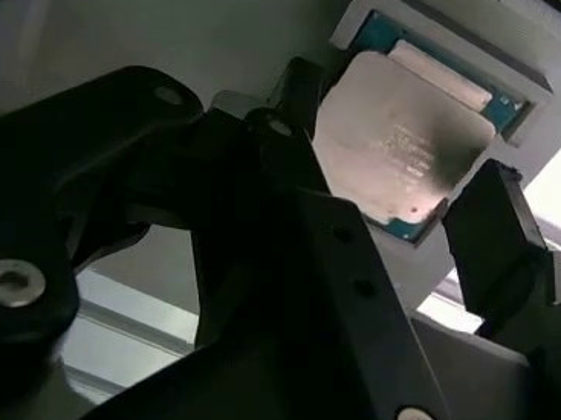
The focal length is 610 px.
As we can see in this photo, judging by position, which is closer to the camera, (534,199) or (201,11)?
(201,11)

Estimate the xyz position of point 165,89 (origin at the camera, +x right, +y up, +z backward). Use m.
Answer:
(-0.020, 0.021, -0.109)

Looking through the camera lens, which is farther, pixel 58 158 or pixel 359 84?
pixel 359 84

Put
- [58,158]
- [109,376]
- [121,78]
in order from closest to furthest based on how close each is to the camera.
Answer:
1. [58,158]
2. [121,78]
3. [109,376]

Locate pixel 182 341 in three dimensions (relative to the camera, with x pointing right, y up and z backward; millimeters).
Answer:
(-37, -50, -243)

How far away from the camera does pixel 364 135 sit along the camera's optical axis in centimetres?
15.6

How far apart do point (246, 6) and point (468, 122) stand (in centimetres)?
6.4

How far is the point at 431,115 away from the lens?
0.150 metres

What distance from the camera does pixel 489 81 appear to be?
0.479 ft

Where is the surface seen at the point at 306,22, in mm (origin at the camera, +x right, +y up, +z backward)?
(7, 49, -154)

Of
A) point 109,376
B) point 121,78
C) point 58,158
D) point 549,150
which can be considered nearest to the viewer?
point 58,158

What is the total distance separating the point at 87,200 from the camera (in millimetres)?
92

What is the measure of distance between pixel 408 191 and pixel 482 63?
0.040 metres

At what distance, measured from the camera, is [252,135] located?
10.8cm

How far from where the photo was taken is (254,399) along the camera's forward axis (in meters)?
0.069

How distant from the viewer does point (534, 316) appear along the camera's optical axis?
0.101m

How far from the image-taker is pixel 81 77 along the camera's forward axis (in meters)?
0.173

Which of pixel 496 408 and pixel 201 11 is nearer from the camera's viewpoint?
pixel 496 408

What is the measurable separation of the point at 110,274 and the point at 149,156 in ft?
0.398

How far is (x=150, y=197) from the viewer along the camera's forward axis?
0.103 metres

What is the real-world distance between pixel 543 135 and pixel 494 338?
0.077 m

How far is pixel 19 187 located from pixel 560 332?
0.078 m

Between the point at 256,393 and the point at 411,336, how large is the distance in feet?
0.065
